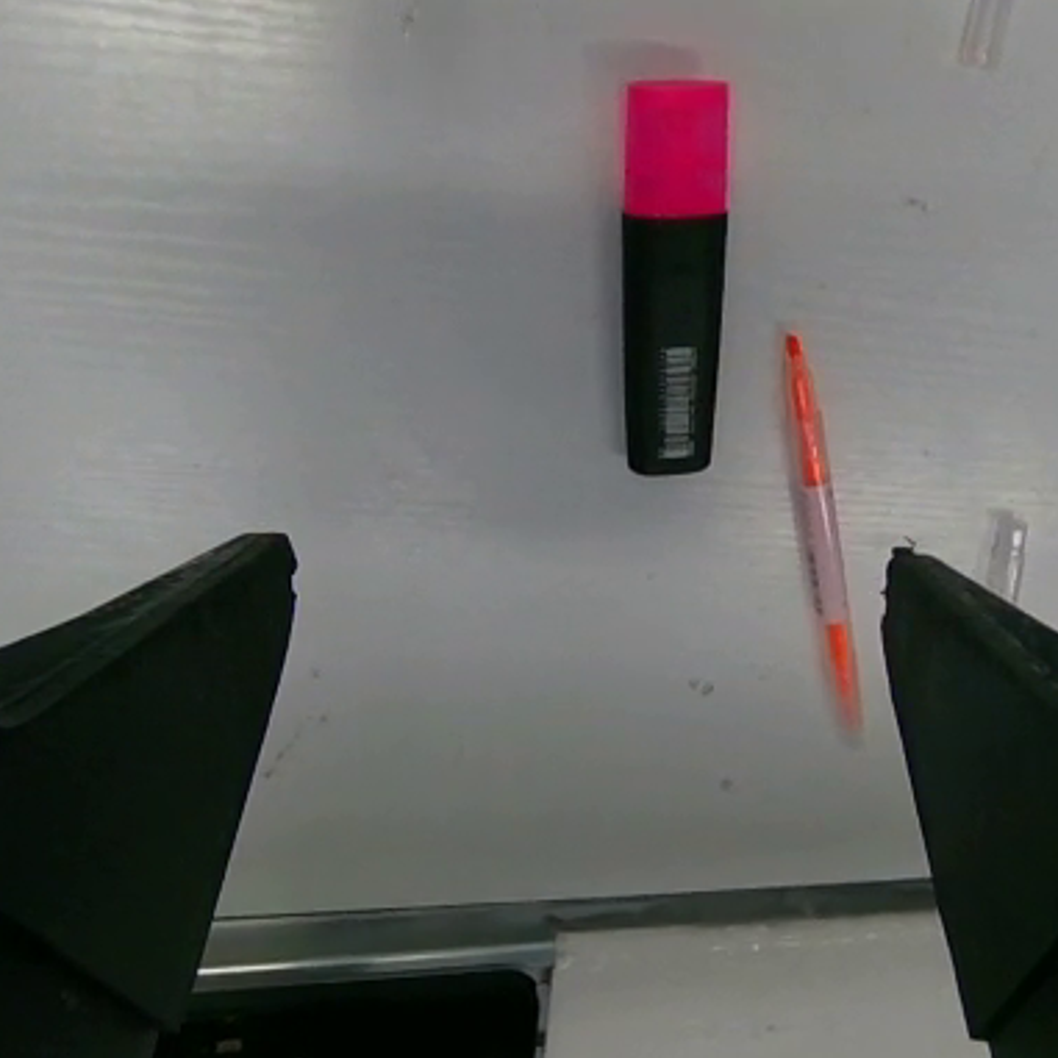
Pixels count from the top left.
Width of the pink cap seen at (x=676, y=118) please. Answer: It's about 2.6 centimeters across.
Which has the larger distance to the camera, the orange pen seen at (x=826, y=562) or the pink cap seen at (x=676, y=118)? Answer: It's the orange pen.
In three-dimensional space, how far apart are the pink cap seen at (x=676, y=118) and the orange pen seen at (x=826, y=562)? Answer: Just about 14.4 centimeters.
